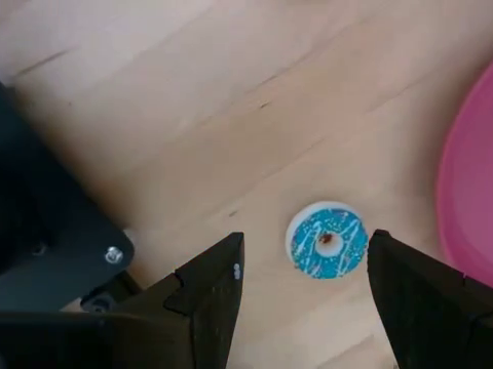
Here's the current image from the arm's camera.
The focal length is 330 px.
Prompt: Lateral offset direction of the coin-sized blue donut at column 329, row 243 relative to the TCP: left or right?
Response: right

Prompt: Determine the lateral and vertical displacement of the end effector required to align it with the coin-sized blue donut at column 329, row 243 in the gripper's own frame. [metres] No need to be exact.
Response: right by 0.03 metres, down by 0.04 metres

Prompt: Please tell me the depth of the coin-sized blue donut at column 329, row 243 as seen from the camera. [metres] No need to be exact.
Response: 0.19 metres

